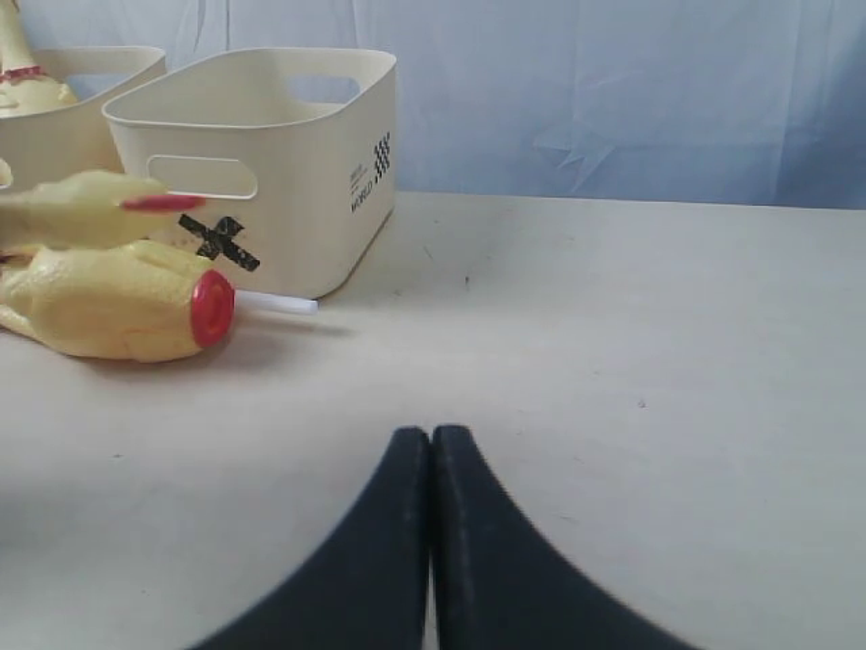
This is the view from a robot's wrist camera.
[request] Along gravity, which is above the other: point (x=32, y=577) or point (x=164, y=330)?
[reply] Point (x=164, y=330).
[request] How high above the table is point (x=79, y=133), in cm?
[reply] 12.4 cm.
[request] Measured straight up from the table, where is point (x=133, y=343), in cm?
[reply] 2.8 cm.
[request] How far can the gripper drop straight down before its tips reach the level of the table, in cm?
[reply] 18.5 cm.
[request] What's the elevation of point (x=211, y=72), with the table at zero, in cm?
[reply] 13.1 cm.
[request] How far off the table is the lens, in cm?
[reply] 27.5 cm.
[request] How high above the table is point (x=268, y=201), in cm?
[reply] 9.2 cm.
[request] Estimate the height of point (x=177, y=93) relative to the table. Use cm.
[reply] 12.8 cm.
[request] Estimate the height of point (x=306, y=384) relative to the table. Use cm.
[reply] 0.0 cm.
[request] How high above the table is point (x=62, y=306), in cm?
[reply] 5.9 cm.
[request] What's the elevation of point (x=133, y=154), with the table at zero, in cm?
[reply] 12.1 cm.
